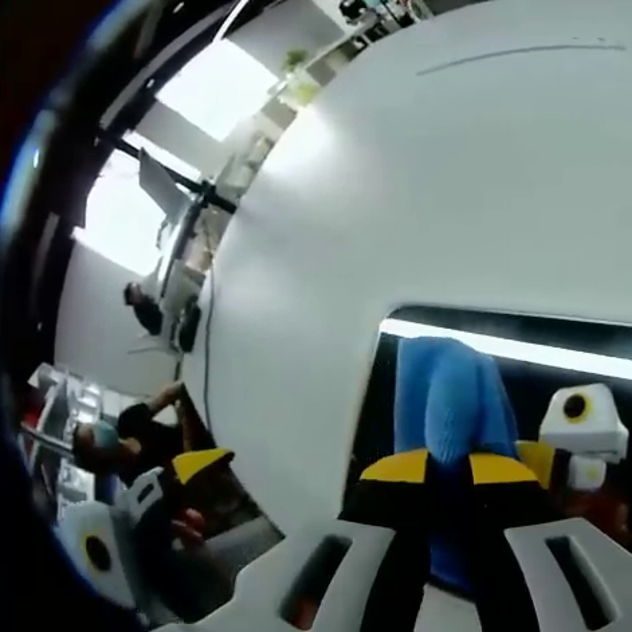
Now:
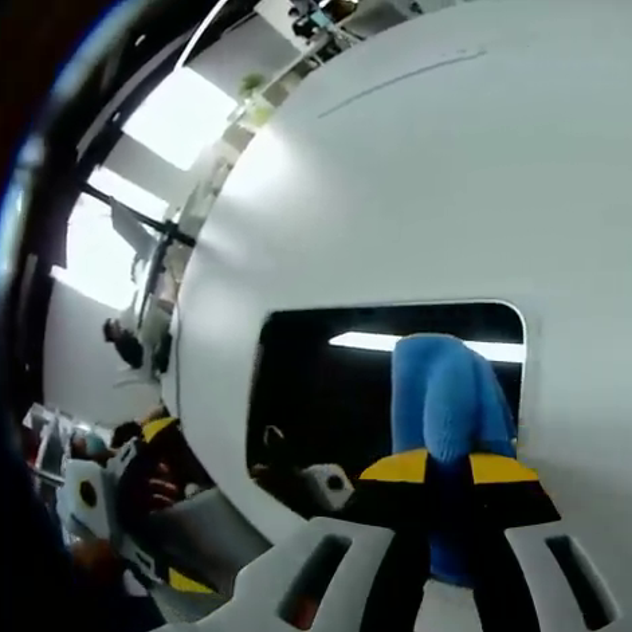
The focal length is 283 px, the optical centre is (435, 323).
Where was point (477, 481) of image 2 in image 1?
on the gripper
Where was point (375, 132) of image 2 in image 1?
[533, 97]
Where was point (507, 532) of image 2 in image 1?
on the gripper
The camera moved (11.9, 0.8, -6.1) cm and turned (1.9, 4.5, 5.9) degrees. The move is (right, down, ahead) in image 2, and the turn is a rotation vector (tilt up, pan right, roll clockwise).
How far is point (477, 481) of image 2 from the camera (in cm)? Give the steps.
Same point in image 1: it moves with the camera, so can't triangulate
Estimated depth: about 8.4 cm
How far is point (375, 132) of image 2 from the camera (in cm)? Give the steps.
Same point in image 1: (533, 97)
Lens distortion: too large to triangulate
Estimated depth: about 25.5 cm
